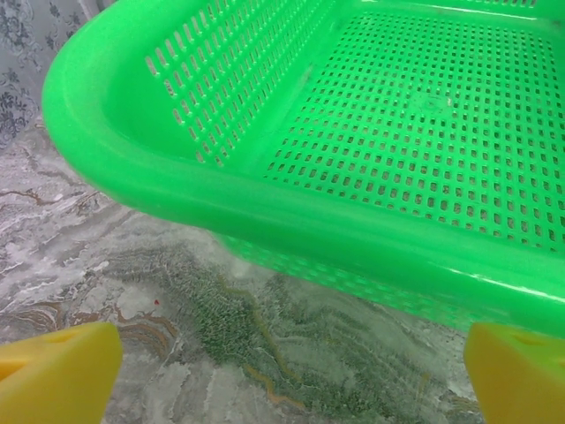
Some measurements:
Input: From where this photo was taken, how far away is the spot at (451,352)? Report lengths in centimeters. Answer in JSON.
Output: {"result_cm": 14.5}
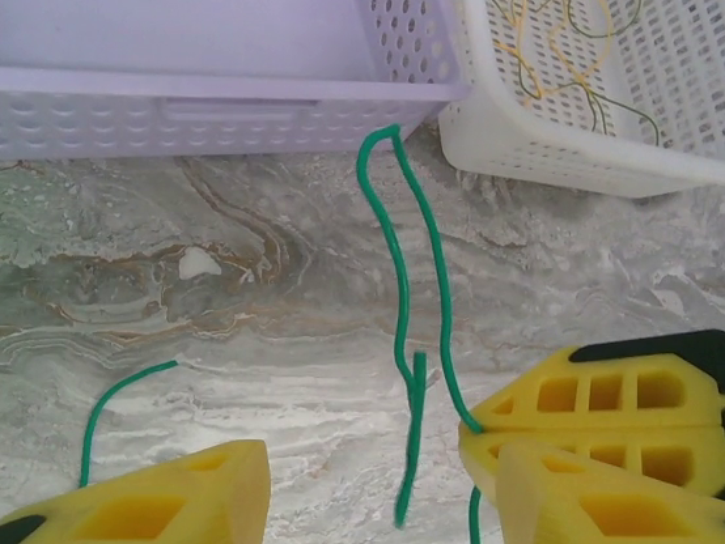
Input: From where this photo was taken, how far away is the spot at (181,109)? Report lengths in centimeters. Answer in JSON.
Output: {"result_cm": 23.6}
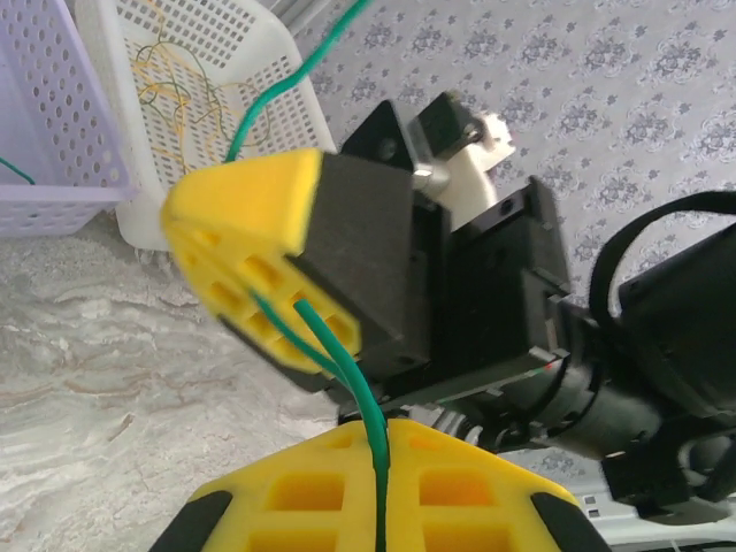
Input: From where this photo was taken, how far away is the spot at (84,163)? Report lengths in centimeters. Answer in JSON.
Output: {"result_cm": 33.9}
